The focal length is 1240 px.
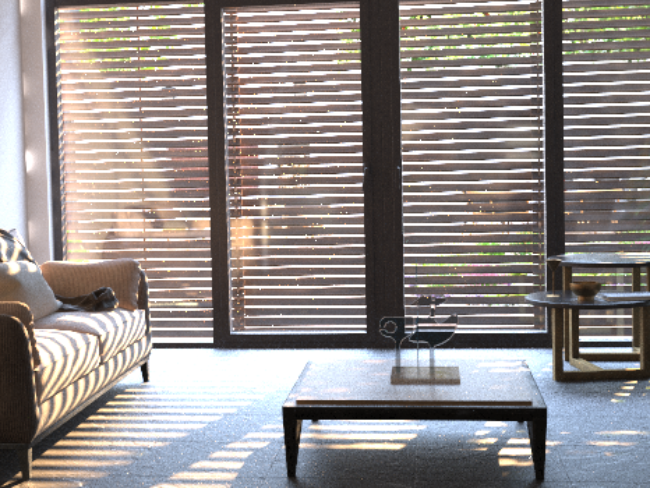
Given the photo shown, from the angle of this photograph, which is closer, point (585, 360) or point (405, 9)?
point (585, 360)

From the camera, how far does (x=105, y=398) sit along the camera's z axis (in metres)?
6.72

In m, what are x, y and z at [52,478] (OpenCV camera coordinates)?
(-1.12, 0.97, 5.04)

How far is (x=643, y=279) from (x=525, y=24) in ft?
6.02

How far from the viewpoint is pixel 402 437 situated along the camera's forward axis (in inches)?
225

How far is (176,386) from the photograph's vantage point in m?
7.02

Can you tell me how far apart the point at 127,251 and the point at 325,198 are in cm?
142

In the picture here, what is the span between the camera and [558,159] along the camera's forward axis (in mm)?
8132

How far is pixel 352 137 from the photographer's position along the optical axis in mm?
8303

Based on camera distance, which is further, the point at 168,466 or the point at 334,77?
the point at 334,77

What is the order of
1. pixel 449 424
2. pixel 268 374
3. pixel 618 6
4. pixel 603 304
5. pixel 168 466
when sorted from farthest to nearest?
pixel 618 6 > pixel 268 374 > pixel 603 304 > pixel 449 424 > pixel 168 466

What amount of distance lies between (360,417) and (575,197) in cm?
369

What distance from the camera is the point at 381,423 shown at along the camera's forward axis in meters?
6.01

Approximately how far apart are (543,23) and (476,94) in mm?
618

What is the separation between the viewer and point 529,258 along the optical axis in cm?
827

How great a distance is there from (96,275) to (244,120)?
6.20 ft

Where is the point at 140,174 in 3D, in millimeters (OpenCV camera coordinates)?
(-1275, -476, 8446)

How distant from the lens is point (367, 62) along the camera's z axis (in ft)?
26.8

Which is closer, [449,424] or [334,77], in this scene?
[449,424]

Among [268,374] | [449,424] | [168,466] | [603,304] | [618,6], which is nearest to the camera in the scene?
[168,466]

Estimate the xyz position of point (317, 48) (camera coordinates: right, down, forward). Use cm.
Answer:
(-5, -131, 828)

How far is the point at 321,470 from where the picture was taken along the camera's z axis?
5.13m

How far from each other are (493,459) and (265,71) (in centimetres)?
383
